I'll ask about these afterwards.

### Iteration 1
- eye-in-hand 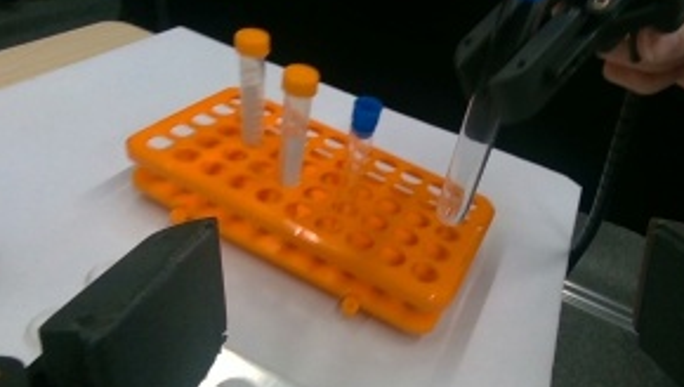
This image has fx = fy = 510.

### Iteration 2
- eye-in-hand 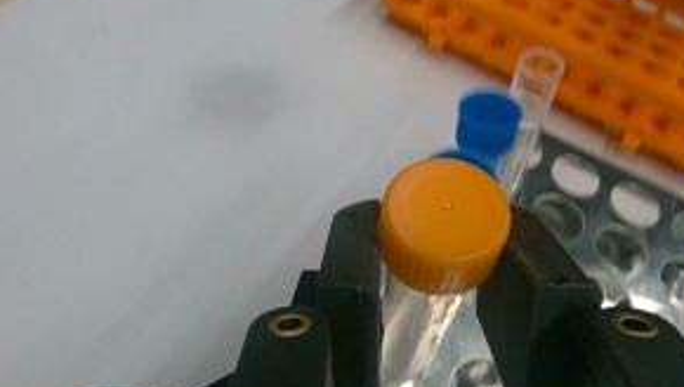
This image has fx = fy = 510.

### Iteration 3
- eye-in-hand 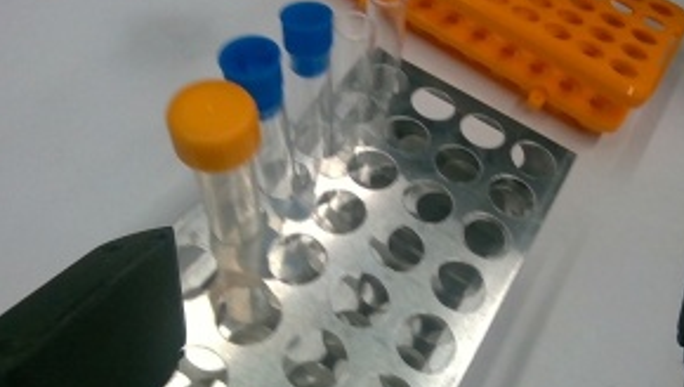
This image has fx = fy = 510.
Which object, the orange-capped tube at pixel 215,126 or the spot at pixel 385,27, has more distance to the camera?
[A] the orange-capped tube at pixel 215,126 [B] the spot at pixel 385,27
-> [B]
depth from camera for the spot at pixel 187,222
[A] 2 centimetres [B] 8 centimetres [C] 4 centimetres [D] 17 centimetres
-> [D]
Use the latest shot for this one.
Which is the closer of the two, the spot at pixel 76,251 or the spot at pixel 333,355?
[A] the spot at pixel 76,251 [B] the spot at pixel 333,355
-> [B]
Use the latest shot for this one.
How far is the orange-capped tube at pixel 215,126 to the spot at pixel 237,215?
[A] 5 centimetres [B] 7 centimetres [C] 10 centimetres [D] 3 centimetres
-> [D]
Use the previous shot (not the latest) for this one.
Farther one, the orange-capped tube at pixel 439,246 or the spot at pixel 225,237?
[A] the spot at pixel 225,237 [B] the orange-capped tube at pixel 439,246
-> [A]
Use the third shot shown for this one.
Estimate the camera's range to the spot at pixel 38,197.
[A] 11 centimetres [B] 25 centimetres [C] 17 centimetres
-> [B]
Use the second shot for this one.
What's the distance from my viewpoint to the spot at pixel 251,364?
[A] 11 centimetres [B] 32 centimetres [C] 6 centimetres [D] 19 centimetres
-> [C]
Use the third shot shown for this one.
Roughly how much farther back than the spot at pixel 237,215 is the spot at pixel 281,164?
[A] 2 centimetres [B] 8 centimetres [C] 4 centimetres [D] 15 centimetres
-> [C]
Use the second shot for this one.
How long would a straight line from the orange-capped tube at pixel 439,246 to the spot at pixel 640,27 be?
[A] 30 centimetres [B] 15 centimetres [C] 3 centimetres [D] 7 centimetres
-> [A]
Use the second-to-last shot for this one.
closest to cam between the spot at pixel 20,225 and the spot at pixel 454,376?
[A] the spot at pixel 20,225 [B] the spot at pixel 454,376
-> [B]
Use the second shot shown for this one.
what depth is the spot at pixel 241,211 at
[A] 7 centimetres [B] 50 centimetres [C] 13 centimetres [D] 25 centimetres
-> [D]
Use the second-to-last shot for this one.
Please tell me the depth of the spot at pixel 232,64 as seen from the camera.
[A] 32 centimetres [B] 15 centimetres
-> [A]
